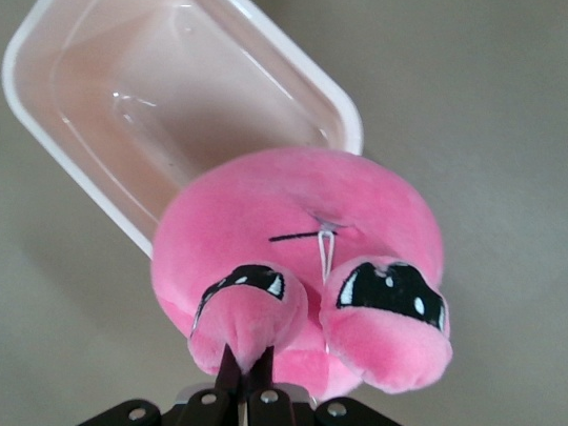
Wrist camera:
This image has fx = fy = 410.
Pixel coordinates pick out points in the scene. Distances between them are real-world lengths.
Euclidean distance the spot at pixel <379, 213> to the spot at pixel <474, 386>	389 millimetres
depth margin the spot at pixel <474, 386> over the spot at pixel <356, 165>	254 millimetres
viewer distance to the spot at pixel <521, 254>	473 millimetres
range to the spot at pixel <144, 175>	497 millimetres
distance camera to the spot at pixel <327, 204>	229 millimetres
depth at the spot at pixel <379, 213>	228 millimetres
camera-to-spot at pixel <13, 234> distance	586 millimetres
